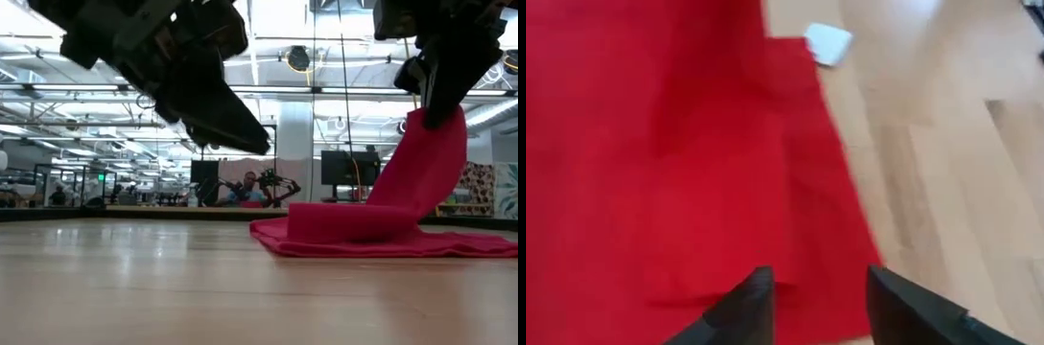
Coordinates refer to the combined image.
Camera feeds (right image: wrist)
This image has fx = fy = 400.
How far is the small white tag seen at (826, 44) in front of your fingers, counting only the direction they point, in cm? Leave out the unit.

23.5

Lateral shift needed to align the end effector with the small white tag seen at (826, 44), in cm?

2.2 right

